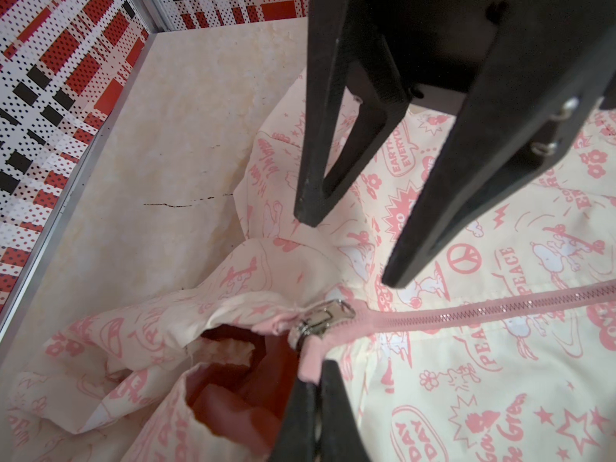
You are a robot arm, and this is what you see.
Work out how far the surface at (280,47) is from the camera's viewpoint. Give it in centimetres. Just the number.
43.1
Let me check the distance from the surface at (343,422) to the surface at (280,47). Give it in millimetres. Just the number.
496
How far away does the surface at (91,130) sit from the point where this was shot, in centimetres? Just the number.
42.7
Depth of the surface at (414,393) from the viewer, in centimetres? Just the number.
21.1
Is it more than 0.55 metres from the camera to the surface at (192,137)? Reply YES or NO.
NO.
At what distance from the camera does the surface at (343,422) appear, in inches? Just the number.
2.6
